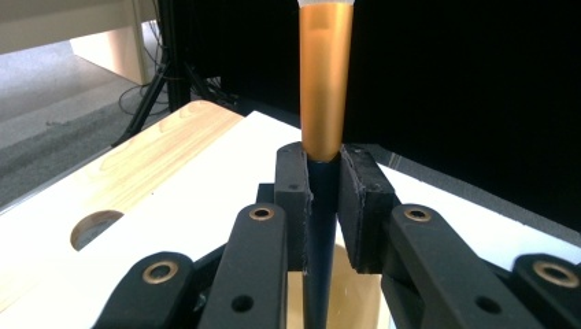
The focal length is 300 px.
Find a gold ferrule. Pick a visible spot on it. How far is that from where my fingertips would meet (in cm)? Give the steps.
Where the fingertips would meet: at (317, 169), depth ≈ 11.2 cm
Gold ferrule: at (325, 17), depth ≈ 7.8 cm
Forward = object depth - fingertip depth = 7.8 - 11.2 = -3.4 cm
Right of the fingertips ≈ -0.1 cm
Down from the fingertips ≈ -4.1 cm
Total distance = √(forward² + right² + down²) = √((-3.4)² + (-0.1)² + (-4.1)²) = 5.3 cm
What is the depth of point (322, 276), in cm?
10.7
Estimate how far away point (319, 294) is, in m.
0.110
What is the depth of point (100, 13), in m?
1.309
